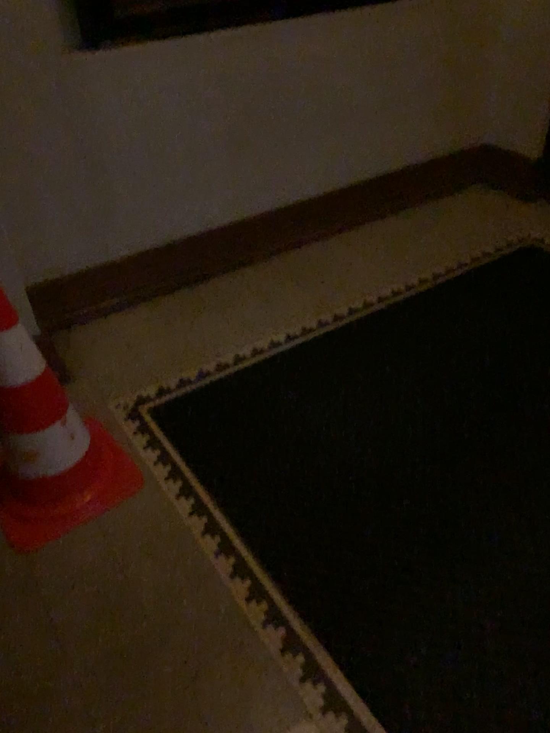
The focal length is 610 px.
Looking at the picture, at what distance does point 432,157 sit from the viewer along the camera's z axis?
128 inches

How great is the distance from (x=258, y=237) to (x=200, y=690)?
6.50 feet

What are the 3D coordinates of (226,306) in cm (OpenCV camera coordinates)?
(-20, -22, 260)

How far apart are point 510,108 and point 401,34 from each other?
0.80 metres

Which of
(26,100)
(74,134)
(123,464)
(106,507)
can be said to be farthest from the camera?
(74,134)

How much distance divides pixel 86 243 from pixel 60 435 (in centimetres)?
100

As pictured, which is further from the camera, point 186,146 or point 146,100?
point 186,146

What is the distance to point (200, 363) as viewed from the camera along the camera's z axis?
229 centimetres

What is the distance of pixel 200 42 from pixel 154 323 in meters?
1.08

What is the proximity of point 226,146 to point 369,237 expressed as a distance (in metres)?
0.88

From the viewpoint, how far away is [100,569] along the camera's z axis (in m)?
1.61

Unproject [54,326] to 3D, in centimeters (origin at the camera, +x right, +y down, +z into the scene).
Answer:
(-88, -13, 243)

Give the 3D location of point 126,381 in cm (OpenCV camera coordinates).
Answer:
(-54, 8, 221)

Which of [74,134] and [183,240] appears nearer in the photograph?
[74,134]

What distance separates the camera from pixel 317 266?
2820 mm

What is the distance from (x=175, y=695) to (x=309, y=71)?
92.0 inches

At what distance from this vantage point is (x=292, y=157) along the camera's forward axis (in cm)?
275

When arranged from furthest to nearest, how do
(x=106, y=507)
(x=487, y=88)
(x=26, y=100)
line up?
(x=487, y=88), (x=26, y=100), (x=106, y=507)

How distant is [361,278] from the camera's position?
274cm

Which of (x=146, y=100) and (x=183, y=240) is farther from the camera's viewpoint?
(x=183, y=240)

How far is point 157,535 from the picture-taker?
66.4 inches

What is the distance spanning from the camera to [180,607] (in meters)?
1.52

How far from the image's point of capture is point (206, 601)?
1526 millimetres
